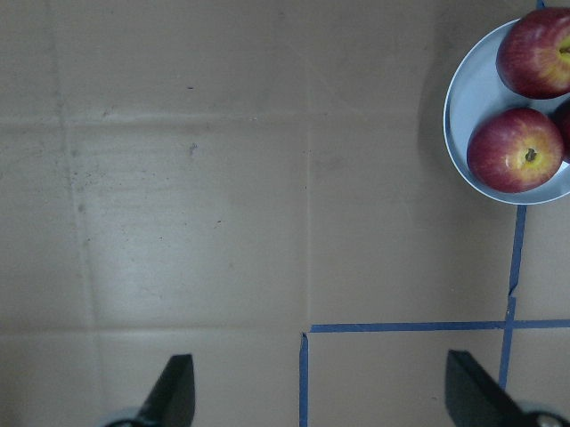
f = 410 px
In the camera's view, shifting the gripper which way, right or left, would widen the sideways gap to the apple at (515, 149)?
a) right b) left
b
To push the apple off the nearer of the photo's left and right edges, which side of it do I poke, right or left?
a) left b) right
a
